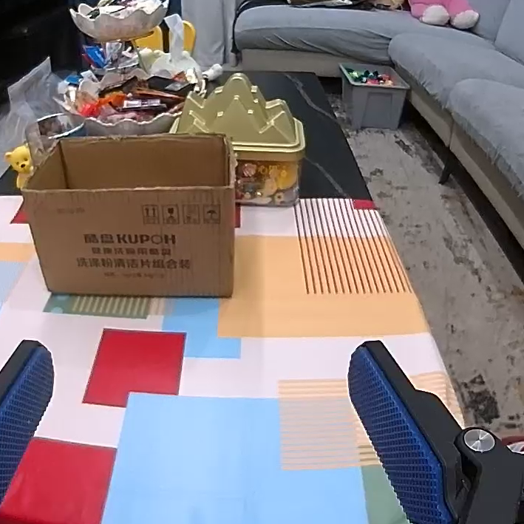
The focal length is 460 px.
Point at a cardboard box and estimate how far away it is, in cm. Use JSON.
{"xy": [122, 214], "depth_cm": 47.5}
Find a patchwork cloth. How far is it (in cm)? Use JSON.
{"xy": [200, 498], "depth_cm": 33.6}
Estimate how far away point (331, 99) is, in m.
2.065
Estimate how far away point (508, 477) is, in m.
0.064
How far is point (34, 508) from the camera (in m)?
0.322
